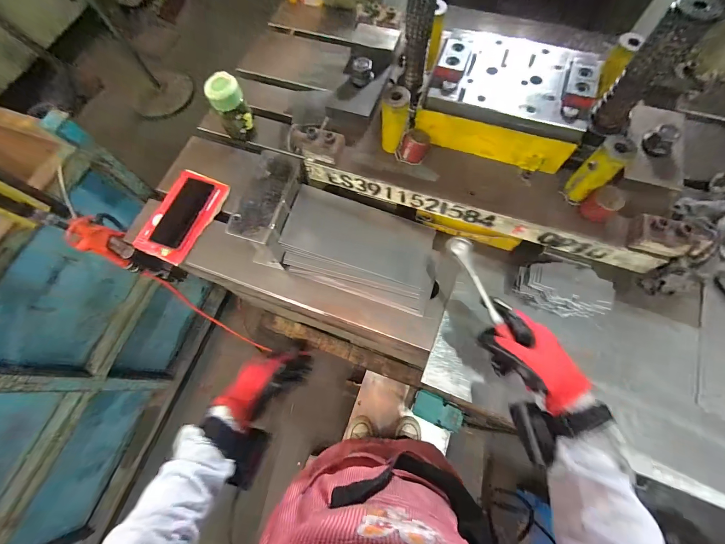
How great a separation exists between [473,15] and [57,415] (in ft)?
6.460

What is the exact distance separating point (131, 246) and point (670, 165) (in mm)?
970

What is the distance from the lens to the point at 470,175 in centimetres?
50.1

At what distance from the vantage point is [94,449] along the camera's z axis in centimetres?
109.0

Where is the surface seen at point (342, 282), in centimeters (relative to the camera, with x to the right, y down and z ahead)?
(-3.8, 2.0, 60.4)

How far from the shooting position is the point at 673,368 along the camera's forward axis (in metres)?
0.507

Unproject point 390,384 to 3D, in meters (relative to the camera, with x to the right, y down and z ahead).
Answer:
(0.118, 0.481, 1.324)

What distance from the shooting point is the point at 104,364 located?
3.280 feet

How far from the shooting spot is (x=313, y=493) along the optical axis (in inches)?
16.92

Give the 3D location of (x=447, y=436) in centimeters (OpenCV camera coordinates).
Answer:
(33.8, 65.6, 123.7)

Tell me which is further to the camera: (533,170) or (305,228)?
(305,228)

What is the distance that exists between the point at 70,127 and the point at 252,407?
0.789 meters

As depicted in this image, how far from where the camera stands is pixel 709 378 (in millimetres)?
510

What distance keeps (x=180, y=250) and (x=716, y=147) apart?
3.917 ft

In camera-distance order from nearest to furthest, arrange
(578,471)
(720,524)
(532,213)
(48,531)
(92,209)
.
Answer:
(578,471) < (532,213) < (92,209) < (48,531) < (720,524)

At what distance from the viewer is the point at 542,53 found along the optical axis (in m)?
0.477

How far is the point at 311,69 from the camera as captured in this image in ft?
2.724

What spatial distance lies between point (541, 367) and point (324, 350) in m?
1.003

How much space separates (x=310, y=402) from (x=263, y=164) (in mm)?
1065

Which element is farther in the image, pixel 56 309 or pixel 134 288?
pixel 134 288

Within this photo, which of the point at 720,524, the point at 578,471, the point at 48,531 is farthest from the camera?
the point at 720,524

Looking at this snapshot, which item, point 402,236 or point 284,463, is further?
point 284,463

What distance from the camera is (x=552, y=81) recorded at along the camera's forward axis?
0.452m
